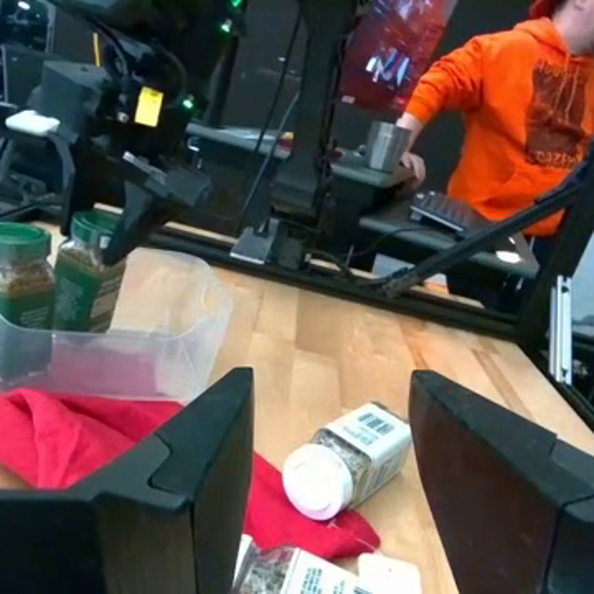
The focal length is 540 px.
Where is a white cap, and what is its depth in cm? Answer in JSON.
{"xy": [317, 476], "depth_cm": 33.3}
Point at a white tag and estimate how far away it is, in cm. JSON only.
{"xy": [378, 568], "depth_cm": 30.6}
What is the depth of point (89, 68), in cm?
36.1
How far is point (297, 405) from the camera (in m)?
0.47
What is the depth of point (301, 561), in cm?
24.5
